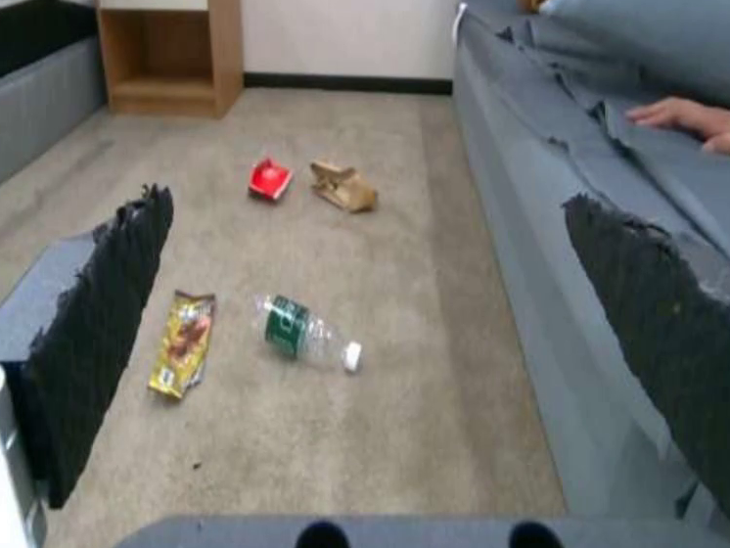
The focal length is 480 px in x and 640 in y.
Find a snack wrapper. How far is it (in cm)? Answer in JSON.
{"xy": [185, 342], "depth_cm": 78.0}
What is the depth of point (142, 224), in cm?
9.8
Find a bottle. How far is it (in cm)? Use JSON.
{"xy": [302, 331], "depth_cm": 73.7}
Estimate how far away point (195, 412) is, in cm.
68.6
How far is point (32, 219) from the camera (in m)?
1.101
